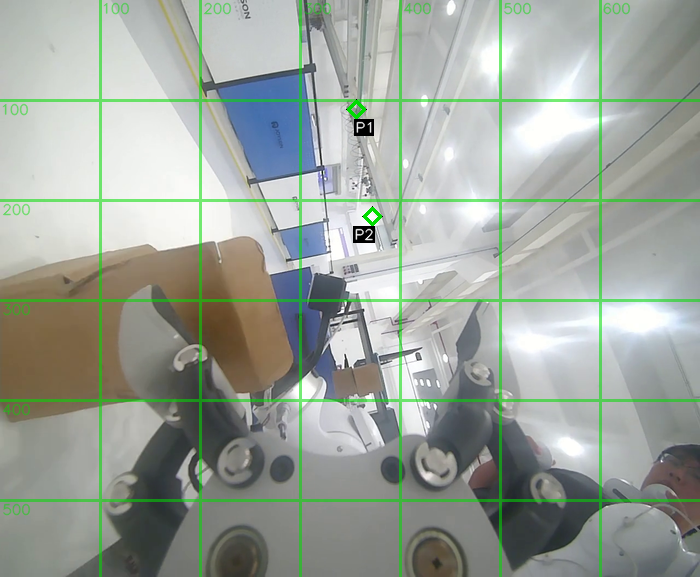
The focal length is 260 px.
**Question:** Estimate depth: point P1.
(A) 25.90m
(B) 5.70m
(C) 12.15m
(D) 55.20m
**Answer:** (B)

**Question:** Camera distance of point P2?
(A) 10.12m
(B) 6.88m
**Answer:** (B)

